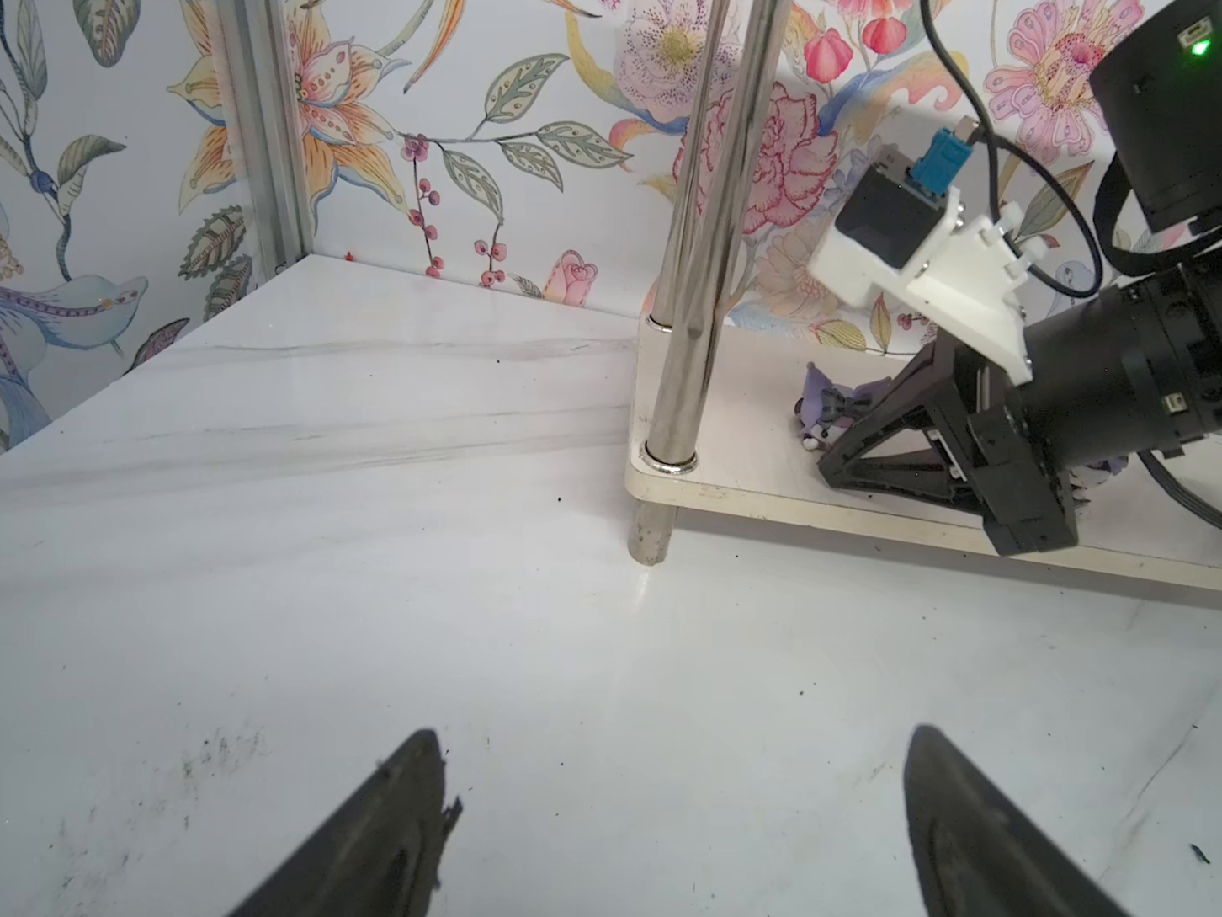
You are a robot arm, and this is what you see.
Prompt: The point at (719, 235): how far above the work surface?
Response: 17.6 centimetres.

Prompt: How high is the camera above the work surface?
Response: 23.5 centimetres.

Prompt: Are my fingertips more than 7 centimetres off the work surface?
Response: Yes.

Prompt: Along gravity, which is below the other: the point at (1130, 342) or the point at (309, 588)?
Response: The point at (309, 588).

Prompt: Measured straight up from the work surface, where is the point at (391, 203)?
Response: 4.3 centimetres.

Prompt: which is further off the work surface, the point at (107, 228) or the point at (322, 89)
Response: The point at (322, 89).

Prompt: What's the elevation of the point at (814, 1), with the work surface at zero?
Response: 27.8 centimetres.

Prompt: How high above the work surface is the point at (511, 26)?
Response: 20.7 centimetres.

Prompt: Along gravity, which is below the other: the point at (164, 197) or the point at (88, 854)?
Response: The point at (88, 854).

